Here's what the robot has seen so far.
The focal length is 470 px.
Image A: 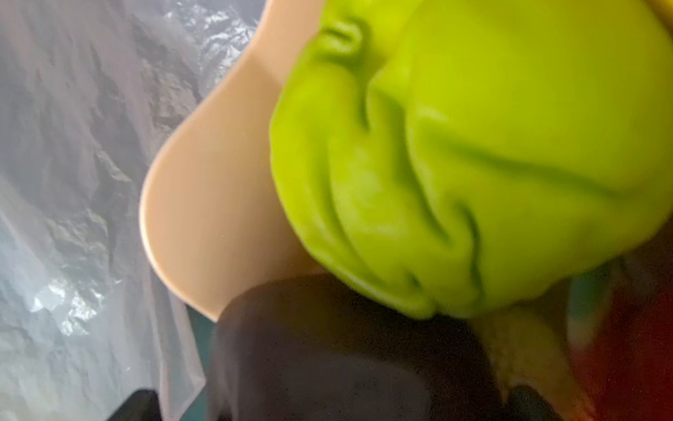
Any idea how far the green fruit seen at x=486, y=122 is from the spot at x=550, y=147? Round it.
1 cm
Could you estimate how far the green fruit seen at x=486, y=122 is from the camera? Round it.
6 cm
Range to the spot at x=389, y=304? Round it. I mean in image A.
8 cm
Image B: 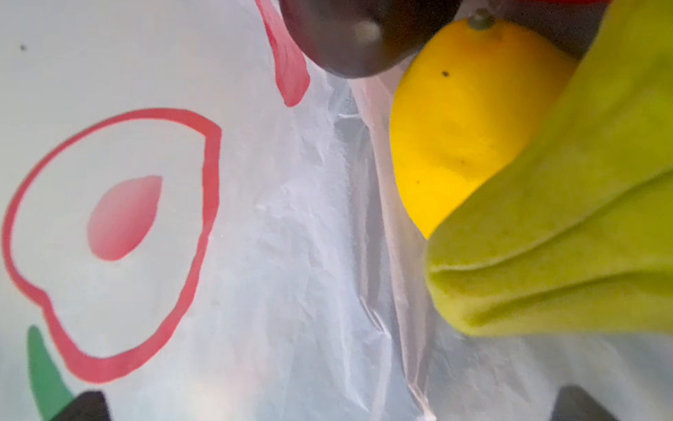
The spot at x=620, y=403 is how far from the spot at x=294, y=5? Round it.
15 cm
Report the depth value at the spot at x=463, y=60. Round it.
12 cm
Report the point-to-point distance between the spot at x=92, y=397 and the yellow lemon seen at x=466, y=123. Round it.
10 cm
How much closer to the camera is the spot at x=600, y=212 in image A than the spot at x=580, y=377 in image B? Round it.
10 cm
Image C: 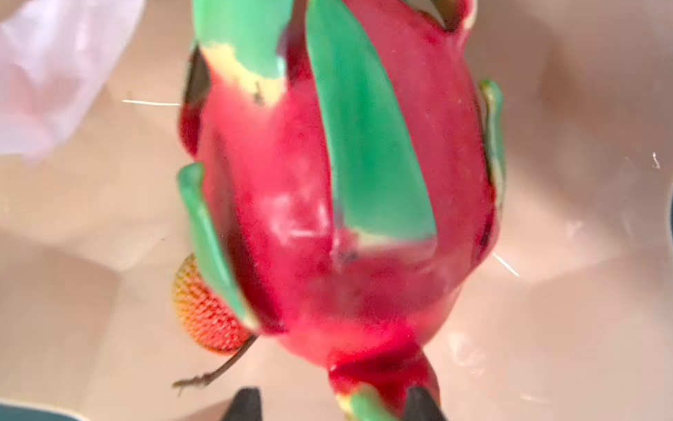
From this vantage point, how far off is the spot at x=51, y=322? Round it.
18 cm
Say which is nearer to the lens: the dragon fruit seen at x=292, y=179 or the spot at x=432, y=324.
the dragon fruit seen at x=292, y=179
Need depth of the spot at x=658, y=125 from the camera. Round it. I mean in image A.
7 cm
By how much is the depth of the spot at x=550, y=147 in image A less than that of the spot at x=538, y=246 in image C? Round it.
11 cm
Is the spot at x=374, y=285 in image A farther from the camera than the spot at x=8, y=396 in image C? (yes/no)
no
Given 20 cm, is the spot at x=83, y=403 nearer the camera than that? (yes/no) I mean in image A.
no
